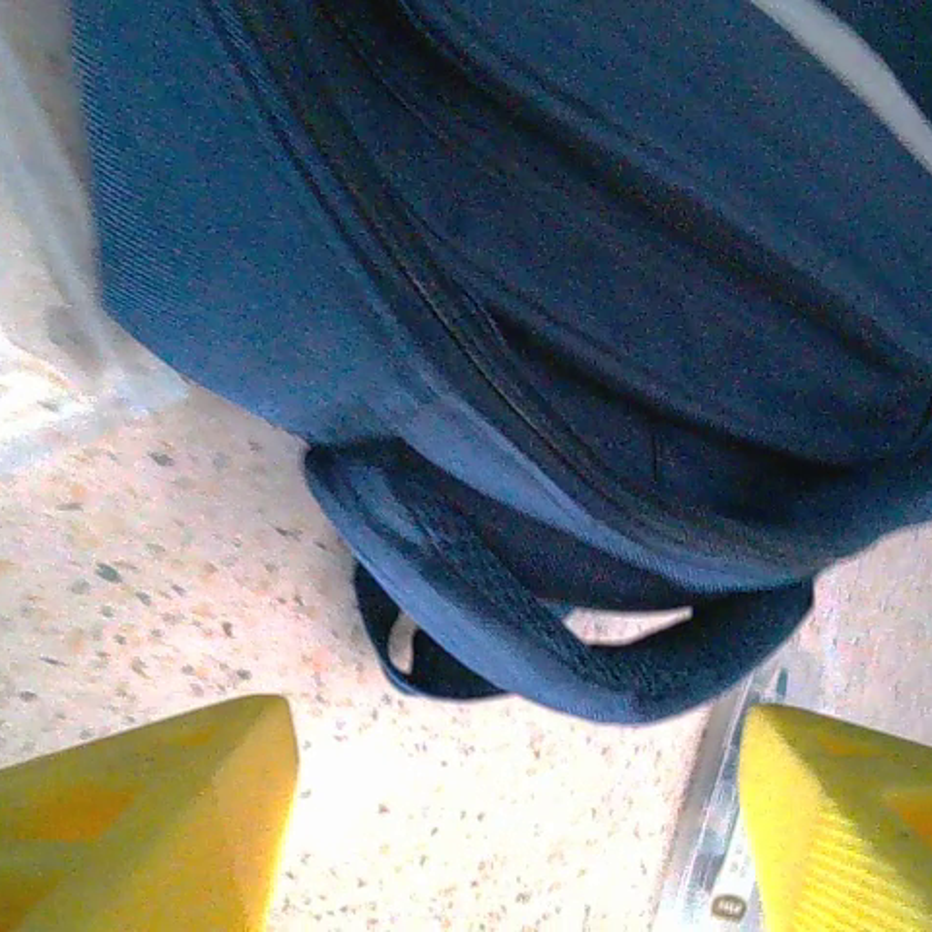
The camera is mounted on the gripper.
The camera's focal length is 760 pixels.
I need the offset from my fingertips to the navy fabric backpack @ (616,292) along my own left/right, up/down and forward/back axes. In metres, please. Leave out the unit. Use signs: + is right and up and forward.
(0.021, 0.032, 0.097)

